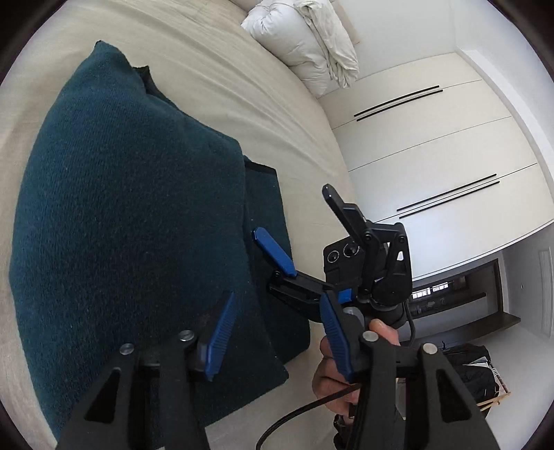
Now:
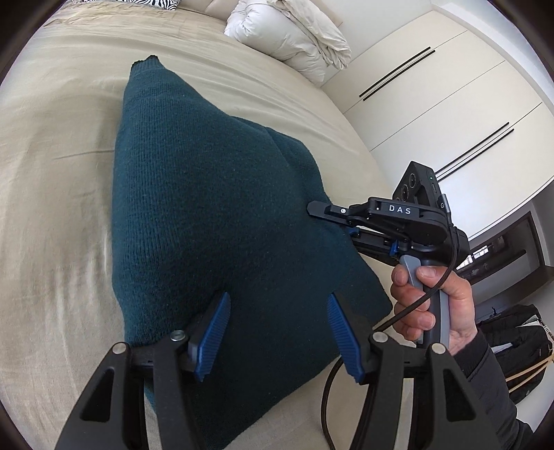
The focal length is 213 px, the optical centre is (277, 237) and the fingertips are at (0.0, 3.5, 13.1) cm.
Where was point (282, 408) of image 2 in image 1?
[220, 428]
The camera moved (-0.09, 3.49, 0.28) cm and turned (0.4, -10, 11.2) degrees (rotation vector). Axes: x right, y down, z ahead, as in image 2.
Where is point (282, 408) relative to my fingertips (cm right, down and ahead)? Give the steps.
In image 1: (220, 428)
Lens distortion: too large to triangulate
Estimated depth: about 12.6 cm
Right of the camera: about 0.4 cm
Down from the camera: about 13.4 cm
Offset = (right, down, depth) - fingertips = (0.4, 13.4, 12.6) - (0.0, 3.5, 13.1) = (0.4, 9.9, -0.5) cm
Is that point where the fingertips would close? no
